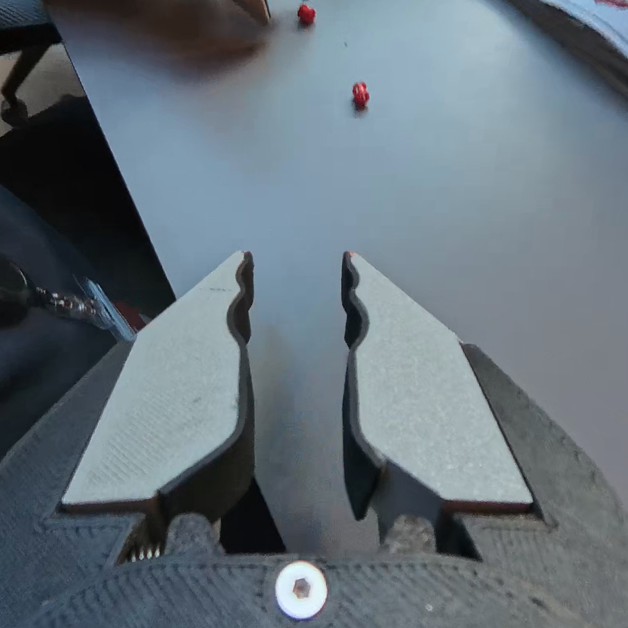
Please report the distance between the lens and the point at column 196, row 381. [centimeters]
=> 8.4 centimeters
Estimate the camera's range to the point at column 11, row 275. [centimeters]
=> 17.9 centimeters
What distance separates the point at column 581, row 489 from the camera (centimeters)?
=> 6.8 centimeters
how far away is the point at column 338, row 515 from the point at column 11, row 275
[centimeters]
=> 16.5 centimeters
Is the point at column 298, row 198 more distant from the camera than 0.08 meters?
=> yes
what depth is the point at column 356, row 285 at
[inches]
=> 4.5 inches
